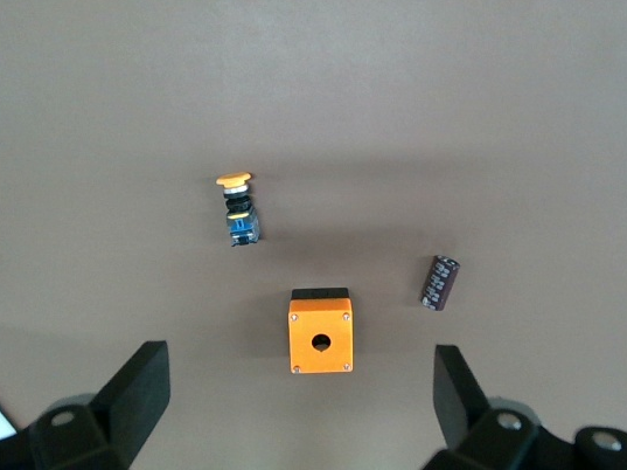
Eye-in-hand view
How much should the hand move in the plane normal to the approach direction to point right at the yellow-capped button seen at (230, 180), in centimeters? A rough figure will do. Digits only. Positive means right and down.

[-10, -3]

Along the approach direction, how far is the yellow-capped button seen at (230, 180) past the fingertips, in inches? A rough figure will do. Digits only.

14

